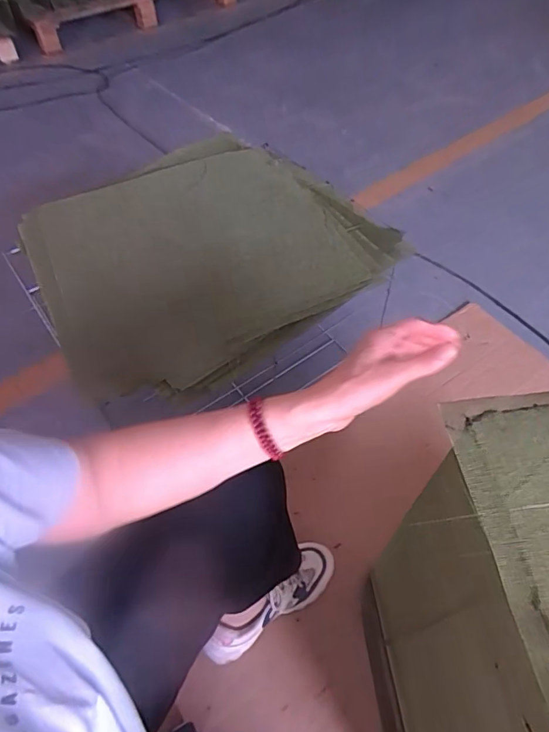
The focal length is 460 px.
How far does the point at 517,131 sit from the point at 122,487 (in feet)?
6.243

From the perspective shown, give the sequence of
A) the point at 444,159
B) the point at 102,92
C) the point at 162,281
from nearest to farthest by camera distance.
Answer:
the point at 162,281 → the point at 444,159 → the point at 102,92

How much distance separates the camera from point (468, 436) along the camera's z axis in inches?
14.78

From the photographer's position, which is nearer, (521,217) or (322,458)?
(322,458)

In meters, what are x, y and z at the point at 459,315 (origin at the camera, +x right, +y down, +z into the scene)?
(0.477, -0.129, 1.186)

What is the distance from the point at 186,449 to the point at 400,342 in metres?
0.213

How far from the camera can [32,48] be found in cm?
217.6

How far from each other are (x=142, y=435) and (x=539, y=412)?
339mm

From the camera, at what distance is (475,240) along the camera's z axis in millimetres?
1404

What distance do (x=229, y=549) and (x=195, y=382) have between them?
21.0 cm

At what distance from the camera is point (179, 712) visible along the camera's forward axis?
70.1 centimetres

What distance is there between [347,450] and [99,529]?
2.046 ft

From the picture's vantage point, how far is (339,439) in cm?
95.9

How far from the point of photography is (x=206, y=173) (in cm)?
87.6

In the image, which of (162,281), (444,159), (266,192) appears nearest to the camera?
(162,281)

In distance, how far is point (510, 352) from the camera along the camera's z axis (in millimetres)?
1117

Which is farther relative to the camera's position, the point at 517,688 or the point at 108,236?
the point at 108,236

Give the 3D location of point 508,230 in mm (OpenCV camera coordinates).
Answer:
(726, -419, 1425)

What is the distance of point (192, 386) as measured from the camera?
1.976ft

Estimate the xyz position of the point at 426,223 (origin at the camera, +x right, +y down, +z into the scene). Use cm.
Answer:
(47.7, -44.6, 144.2)

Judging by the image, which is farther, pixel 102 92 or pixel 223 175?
pixel 102 92

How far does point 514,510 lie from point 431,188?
1.416m

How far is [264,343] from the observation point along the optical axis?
646 millimetres
